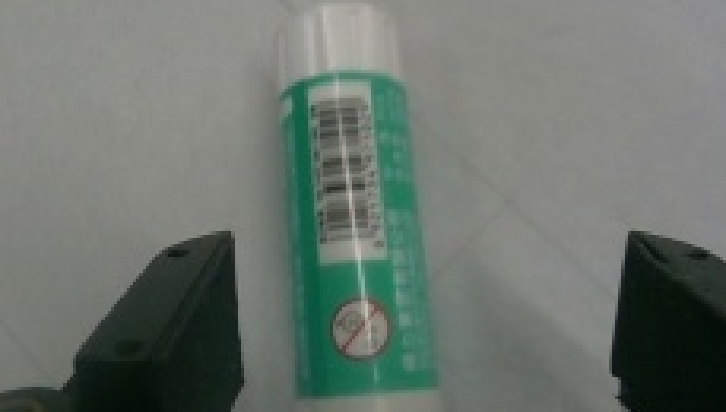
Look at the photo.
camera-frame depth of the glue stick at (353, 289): 11.1 cm
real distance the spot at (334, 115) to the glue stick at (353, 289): 3.0 cm
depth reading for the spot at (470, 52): 14.8 cm
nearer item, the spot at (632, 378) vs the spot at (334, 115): the spot at (632, 378)
